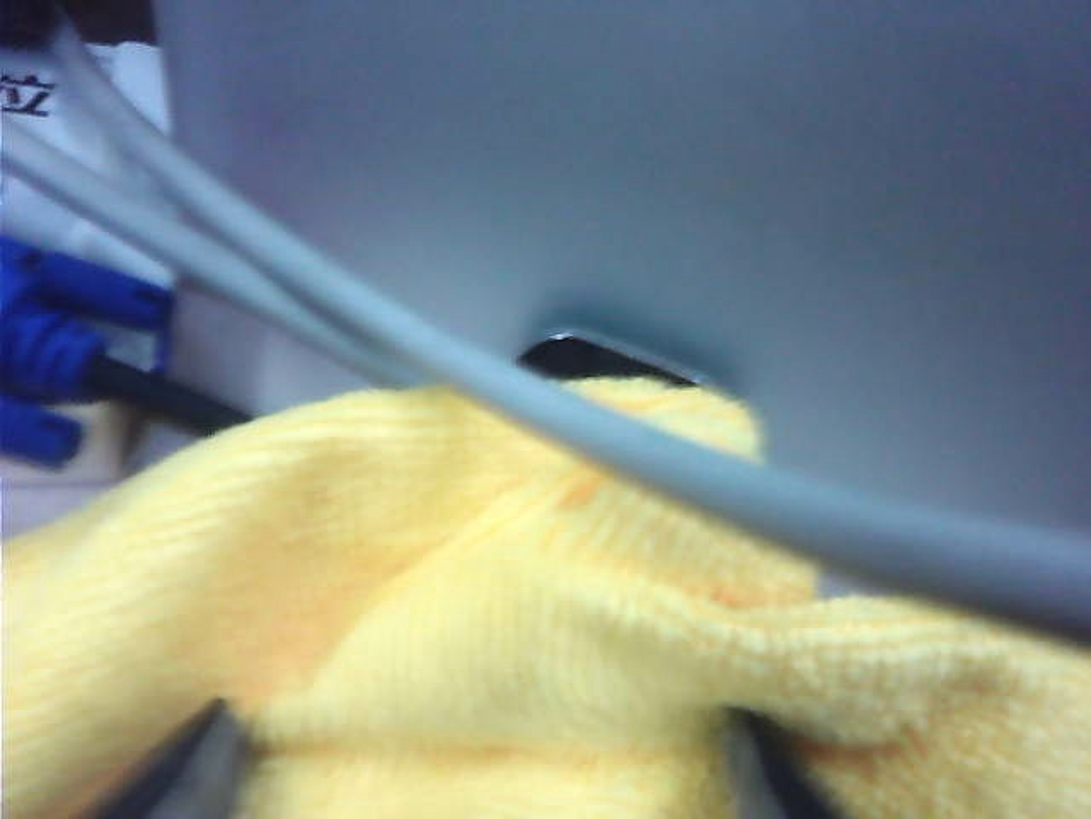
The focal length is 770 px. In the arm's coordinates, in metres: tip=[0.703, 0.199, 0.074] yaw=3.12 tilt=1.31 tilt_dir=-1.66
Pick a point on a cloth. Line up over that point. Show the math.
Cloth: pixel (449, 621)
Spot straight below the gripper: (482, 708)
Gap right in the picture: about -0.006 m
Gap up in the picture: about 0.007 m
Picture right, in the arm's axes = (cos(yaw), sin(yaw)) = (cos(3.12), sin(3.12)) = (-1.000, 0.022)
Picture up, in the arm's axes = (-sin(yaw), cos(yaw)) = (-0.022, -1.000)
Move = gap right * picture right + gap up * picture up = -0.006 * (-1.000, 0.022) + 0.007 * (-0.022, -1.000) = (0.006, -0.007) m
Goal = tip + move = (0.703, 0.199) + (0.006, -0.007) = (0.709, 0.192) m
Distance to move = sqrt(0.006^2 + (-0.007)^2) = 0.009 m
Already lined up (within 0.02 m)? 0.009 < 0.02, so yes
